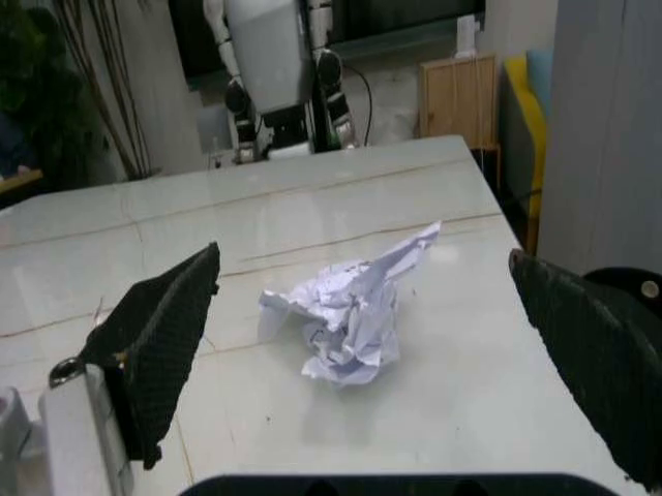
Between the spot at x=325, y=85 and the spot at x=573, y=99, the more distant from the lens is the spot at x=573, y=99.
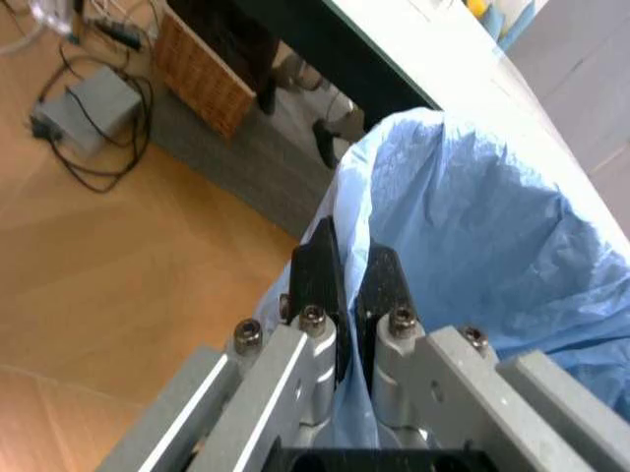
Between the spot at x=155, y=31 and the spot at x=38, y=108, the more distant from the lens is the spot at x=155, y=31.
